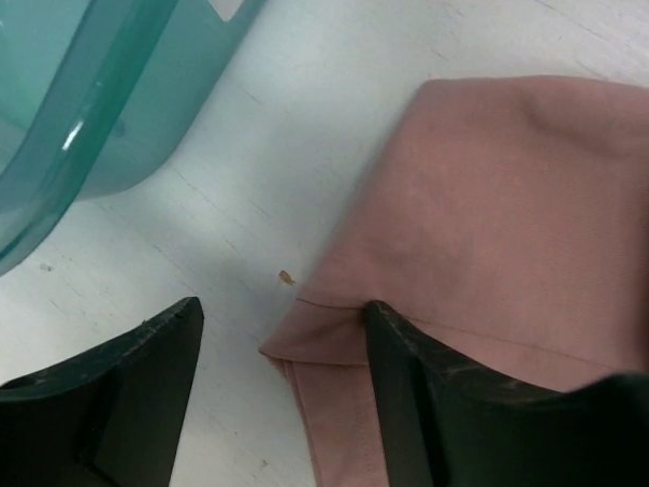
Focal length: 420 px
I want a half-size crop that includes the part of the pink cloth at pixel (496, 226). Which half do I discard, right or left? left
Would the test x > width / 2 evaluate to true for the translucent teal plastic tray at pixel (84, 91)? no
